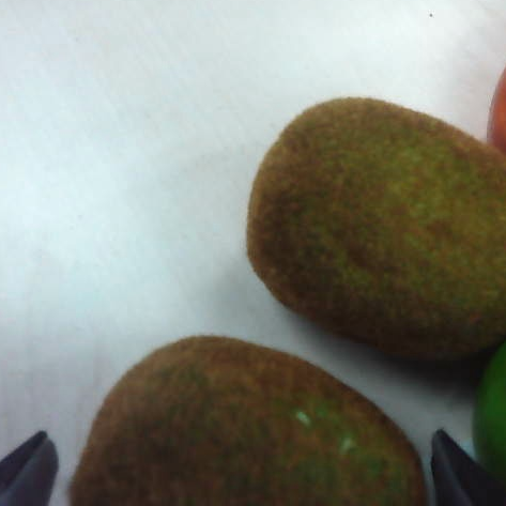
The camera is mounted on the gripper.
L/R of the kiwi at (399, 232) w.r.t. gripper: Right
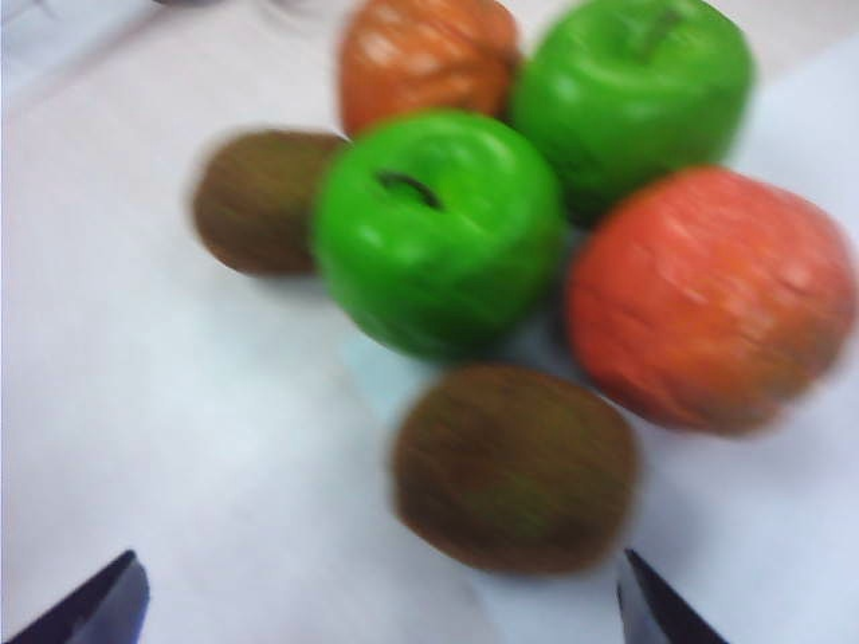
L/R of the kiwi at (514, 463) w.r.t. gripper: Right
